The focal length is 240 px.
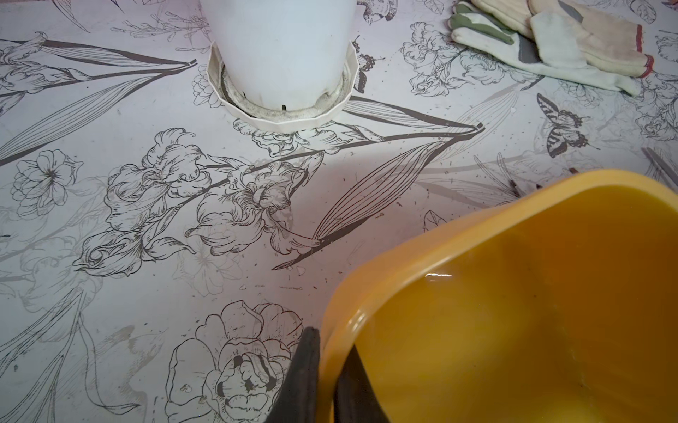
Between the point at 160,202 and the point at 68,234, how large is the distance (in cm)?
7.5

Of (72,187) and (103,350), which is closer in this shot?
(103,350)

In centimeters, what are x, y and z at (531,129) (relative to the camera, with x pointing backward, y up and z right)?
(-28.0, 8.7, 23.7)

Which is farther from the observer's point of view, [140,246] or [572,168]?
[572,168]

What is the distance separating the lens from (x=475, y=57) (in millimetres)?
321

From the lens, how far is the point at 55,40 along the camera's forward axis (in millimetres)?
282

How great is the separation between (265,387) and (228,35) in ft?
0.840

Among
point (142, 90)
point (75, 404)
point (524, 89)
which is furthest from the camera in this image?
point (524, 89)

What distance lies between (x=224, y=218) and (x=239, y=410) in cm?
13.7

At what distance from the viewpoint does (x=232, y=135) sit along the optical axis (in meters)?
0.249

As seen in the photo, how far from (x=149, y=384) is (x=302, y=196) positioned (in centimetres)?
17.4

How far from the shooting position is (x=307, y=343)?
0.270ft

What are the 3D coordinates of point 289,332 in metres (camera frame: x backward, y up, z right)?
(-0.186, -0.092, -0.032)

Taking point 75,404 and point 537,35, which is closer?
point 75,404

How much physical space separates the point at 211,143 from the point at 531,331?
29.7cm

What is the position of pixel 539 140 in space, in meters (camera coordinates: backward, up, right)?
(-0.275, 0.073, 0.242)

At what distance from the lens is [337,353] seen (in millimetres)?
65

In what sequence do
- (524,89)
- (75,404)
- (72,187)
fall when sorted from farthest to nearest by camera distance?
(524,89) → (72,187) → (75,404)

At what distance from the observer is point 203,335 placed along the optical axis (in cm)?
18.1

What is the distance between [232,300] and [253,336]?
3.1 centimetres

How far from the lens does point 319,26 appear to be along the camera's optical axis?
0.186 meters

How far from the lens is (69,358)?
6.72 inches

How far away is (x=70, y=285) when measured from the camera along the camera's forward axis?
0.188 meters
